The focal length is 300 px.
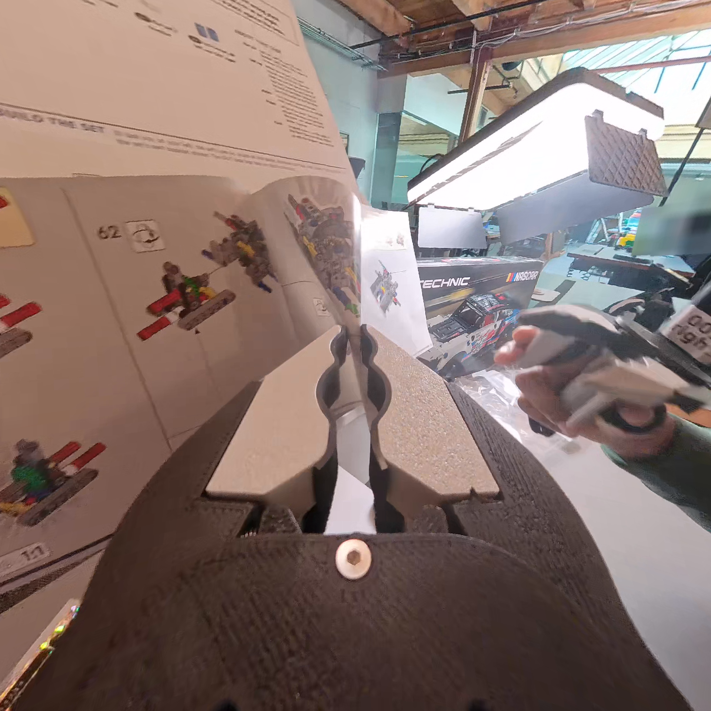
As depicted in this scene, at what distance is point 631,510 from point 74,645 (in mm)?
583

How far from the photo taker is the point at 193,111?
0.22m

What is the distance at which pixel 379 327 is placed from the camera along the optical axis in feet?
1.06

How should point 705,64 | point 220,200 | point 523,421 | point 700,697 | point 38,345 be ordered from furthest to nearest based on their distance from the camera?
point 705,64, point 523,421, point 700,697, point 220,200, point 38,345

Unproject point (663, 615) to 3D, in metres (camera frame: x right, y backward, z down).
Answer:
(0.314, -0.304, 0.265)

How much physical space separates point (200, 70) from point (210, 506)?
0.31 metres

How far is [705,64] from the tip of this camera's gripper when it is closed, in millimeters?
7435

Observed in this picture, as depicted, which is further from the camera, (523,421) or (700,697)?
(523,421)

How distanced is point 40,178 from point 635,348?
1.247 ft

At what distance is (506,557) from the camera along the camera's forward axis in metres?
0.05

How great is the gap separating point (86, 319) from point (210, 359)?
65mm

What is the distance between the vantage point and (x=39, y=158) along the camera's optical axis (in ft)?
0.51

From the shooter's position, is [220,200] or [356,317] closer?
[356,317]

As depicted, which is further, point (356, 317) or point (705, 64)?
point (705, 64)

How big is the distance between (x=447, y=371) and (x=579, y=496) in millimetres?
278

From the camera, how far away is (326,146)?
12.31 inches

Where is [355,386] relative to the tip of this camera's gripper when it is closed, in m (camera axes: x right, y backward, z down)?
(0.000, -0.133, 0.044)

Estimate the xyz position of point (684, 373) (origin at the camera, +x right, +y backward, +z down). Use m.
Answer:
(0.225, -0.204, 0.012)

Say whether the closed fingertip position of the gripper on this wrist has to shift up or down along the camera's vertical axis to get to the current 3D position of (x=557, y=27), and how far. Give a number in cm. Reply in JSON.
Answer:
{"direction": "up", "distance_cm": 398.3}

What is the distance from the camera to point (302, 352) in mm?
111

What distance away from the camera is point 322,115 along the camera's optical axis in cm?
31.9

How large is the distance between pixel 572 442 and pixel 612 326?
393 millimetres

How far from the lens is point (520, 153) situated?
0.38 metres

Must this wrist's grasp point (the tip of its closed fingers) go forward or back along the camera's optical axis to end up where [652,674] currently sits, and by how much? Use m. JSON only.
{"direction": "back", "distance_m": 0.111}

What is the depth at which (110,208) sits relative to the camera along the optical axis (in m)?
0.16

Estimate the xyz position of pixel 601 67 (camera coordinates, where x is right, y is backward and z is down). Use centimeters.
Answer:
(373.5, -452.1, -435.8)

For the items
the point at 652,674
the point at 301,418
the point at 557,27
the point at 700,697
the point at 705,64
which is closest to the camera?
the point at 652,674
